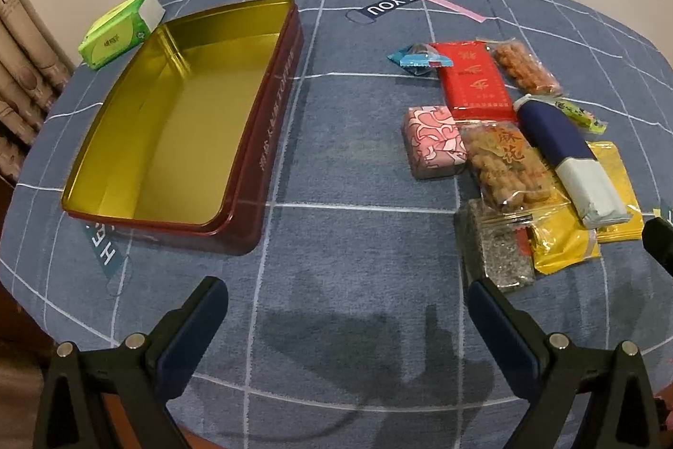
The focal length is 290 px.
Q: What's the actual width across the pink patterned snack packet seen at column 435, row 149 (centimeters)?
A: Best guess: 3.8 cm.
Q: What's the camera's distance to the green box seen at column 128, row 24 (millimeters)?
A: About 283 mm.
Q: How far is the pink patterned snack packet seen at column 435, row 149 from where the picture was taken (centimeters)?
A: Approximately 17.9 cm.
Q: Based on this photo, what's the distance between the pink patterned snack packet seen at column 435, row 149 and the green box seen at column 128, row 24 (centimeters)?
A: roughly 44.5 cm
